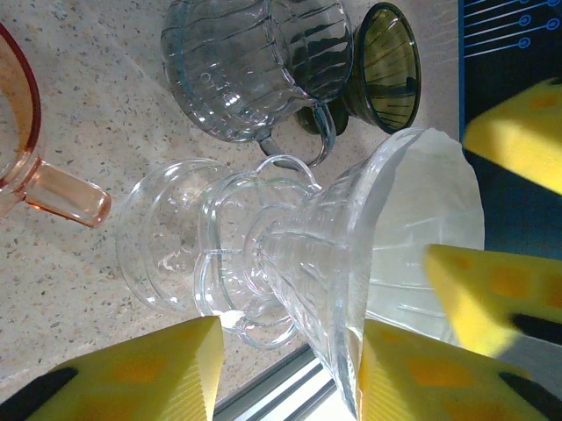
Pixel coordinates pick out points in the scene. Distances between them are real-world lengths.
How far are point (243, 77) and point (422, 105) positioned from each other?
0.414 m

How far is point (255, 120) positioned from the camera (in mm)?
223

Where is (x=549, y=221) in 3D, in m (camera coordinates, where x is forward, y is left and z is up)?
(0.616, -0.489, -0.021)

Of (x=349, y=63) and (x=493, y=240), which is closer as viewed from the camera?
(x=349, y=63)

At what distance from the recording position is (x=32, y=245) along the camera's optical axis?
182 millimetres

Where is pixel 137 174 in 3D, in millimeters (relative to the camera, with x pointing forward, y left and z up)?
(220, 93, 23)

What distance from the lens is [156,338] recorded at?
75 millimetres

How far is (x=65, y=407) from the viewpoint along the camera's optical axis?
2.08 inches

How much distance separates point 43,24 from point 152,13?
66 millimetres

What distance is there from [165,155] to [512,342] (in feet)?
0.698

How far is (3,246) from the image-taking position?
173 mm

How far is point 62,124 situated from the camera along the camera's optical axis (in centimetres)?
18.9

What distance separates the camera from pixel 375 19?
0.280m

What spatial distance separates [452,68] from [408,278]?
1.909 ft

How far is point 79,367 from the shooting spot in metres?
0.063

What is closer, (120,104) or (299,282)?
(299,282)

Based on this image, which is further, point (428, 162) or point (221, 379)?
point (221, 379)
